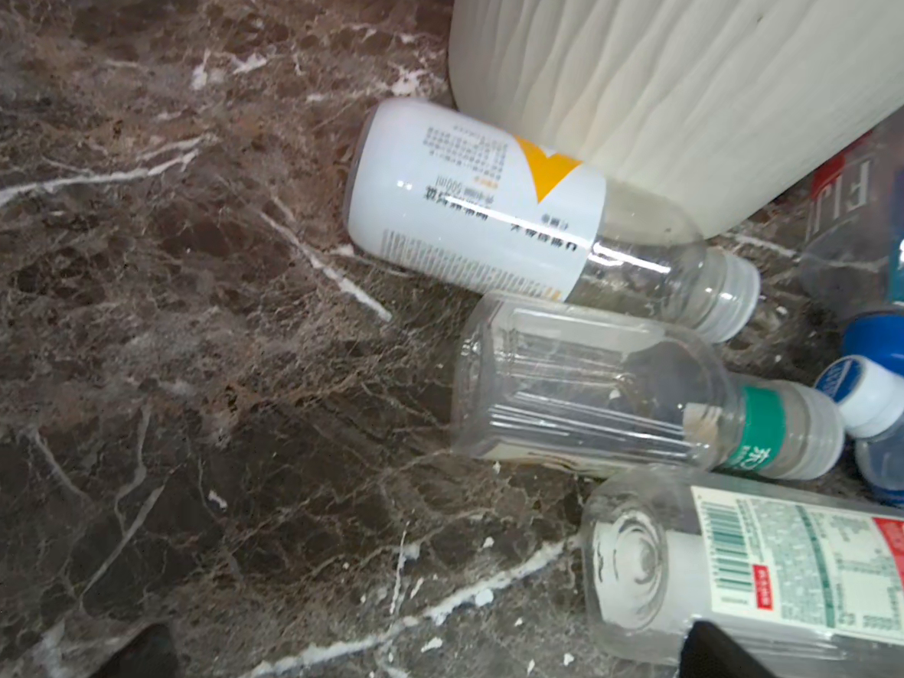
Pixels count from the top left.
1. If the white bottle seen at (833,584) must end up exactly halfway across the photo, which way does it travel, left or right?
left
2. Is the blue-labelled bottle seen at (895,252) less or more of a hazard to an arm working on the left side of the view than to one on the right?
less
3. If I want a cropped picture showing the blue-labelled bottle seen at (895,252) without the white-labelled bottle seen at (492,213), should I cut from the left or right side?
left
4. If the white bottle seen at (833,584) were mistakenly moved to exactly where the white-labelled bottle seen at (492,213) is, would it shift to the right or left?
left
